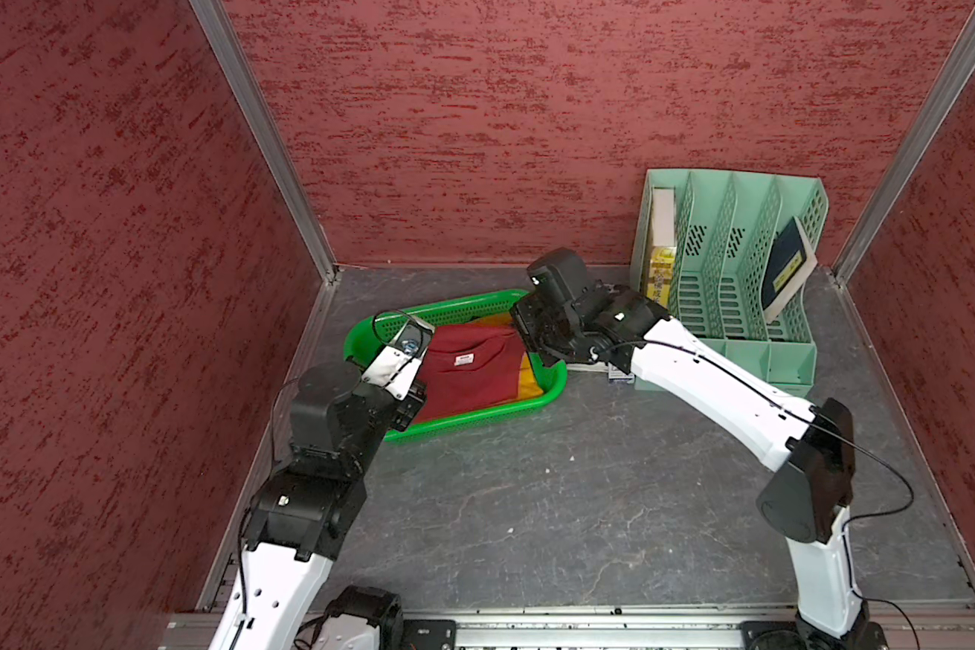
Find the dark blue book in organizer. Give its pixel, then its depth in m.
(790, 259), 1.047 m
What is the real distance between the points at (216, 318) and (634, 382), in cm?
72.7
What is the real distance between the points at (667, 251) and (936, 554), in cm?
63.8
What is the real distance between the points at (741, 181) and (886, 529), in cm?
65.7
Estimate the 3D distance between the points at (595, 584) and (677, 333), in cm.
46.2
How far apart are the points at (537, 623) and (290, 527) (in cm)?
46.1
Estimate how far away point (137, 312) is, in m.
0.714
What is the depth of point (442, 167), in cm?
106.7
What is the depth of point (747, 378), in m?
0.536
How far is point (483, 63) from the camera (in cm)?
90.3
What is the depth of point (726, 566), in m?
0.833
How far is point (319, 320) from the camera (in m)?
1.175
